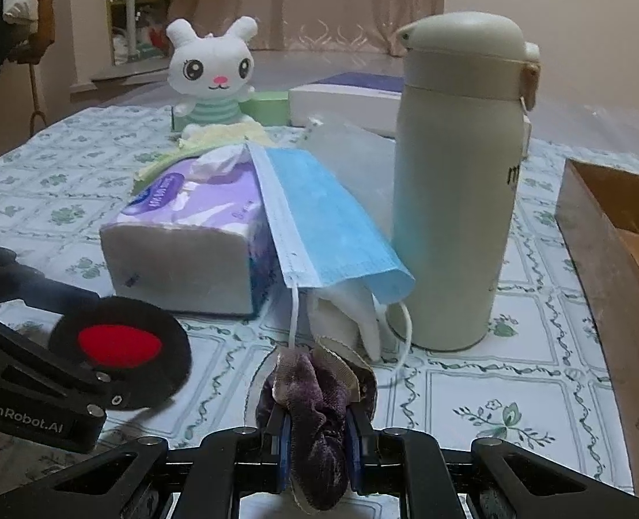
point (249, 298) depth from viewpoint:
9.8 in
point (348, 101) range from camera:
23.6 in
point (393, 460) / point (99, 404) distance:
4.6 in
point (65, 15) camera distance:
52.6 in
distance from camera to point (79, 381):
5.7 in
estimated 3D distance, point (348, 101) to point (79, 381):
21.6 in
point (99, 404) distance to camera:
5.7 in
